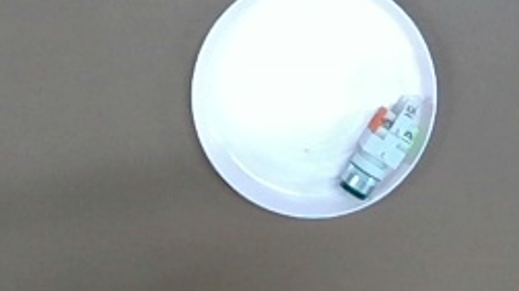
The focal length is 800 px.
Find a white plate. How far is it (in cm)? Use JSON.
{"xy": [314, 50], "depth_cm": 60.9}
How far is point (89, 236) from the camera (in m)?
0.642
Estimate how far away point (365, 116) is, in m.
0.617
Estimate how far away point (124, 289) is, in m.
0.649
